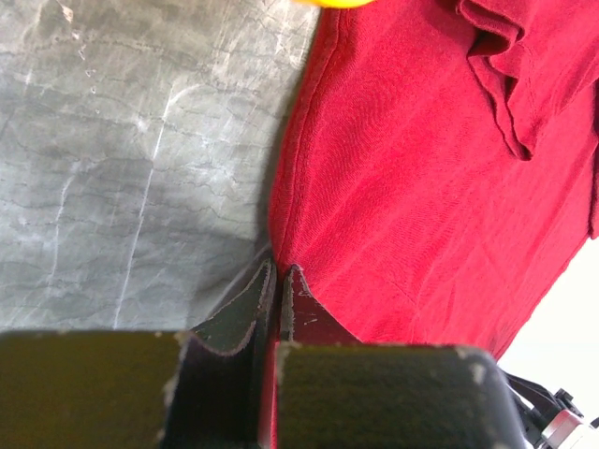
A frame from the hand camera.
Range to point 560,228?
A) 13.2 cm
B) 72.9 cm
C) 41.2 cm
D) 23.3 cm
Answer: C)
What's the z-distance of point 40,56 from the camera?
A) 4.3 cm
B) 1.0 cm
C) 8.7 cm
D) 2.1 cm
Answer: C)
Estimate the camera's range to point 283,50.
A) 5.8 cm
B) 12.4 cm
Answer: B)
Distance of point 341,250 from the lens?
A) 17.6 cm
B) 8.5 cm
Answer: A)
Point 562,180 vs point 523,94: is the first one nearer the camera?
A) No
B) Yes
Answer: A)
distance camera point 113,143
A) 10.6 cm
B) 16.0 cm
Answer: A)
Point 283,50 and point 341,250: distance?
A) 6.3 cm
B) 9.2 cm
Answer: B)
